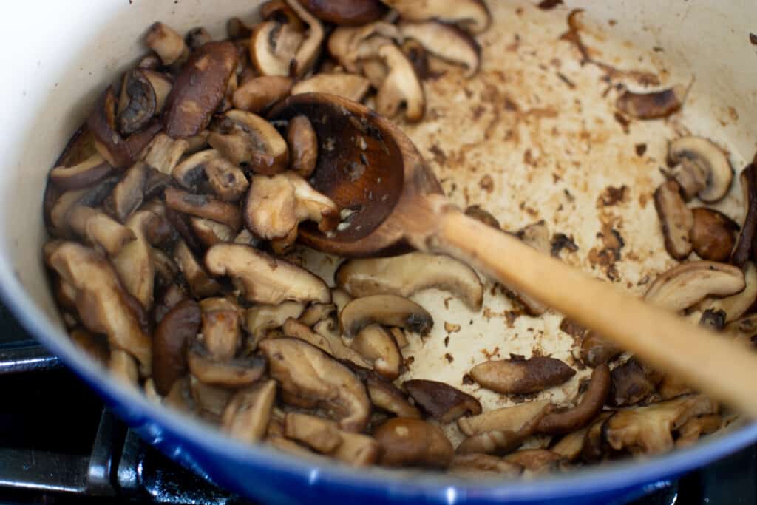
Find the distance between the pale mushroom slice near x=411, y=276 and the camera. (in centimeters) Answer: The depth is 40.7 centimeters.
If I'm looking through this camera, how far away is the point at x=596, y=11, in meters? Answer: 0.447 meters.
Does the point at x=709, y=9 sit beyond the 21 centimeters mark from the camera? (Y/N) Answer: Y.
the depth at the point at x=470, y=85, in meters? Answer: I'd estimate 0.452 meters.
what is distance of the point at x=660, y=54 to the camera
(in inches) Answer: Close to 17.6 inches.
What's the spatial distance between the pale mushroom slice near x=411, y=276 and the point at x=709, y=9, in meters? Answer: It comes to 0.142 meters.
